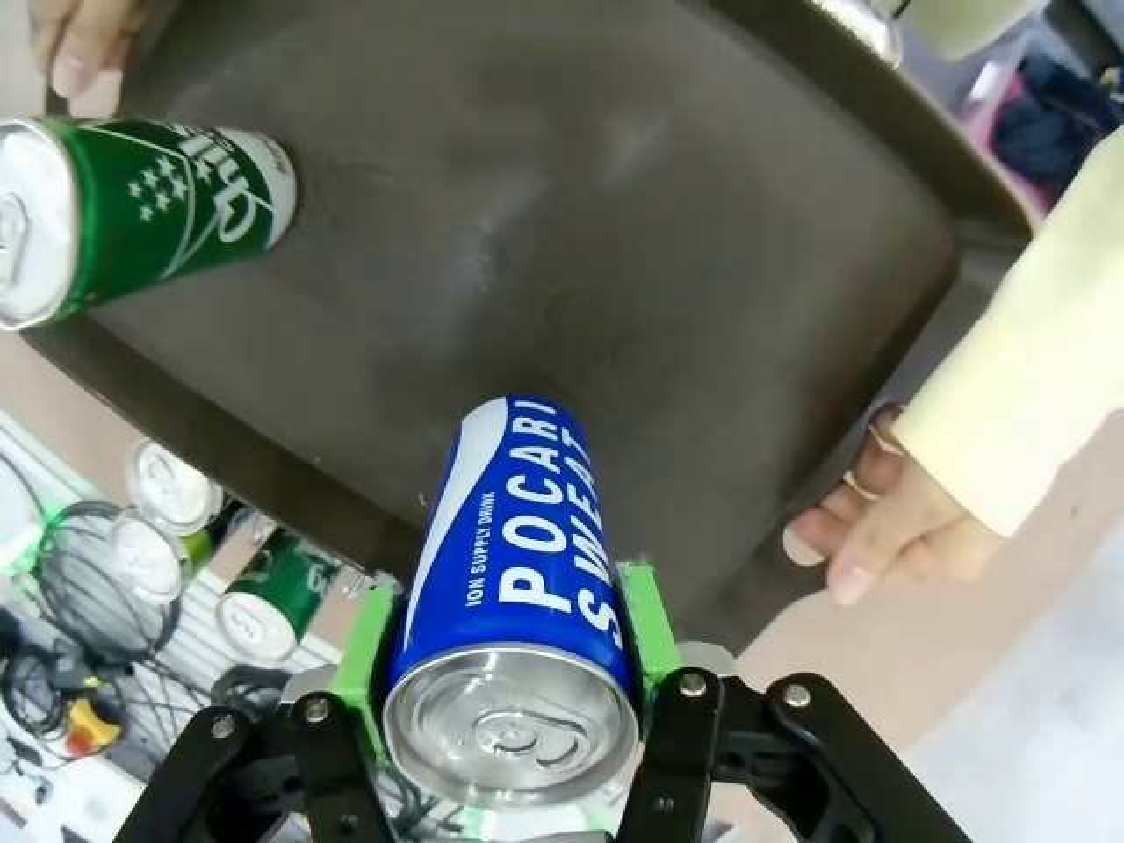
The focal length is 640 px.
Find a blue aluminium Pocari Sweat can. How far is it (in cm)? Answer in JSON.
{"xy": [510, 712], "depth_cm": 10.7}
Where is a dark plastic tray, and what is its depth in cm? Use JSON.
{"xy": [677, 220], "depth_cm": 23.1}
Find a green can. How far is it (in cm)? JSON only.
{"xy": [267, 610], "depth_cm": 30.2}
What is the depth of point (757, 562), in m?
0.287
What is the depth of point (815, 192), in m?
0.226
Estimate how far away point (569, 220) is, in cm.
23.2
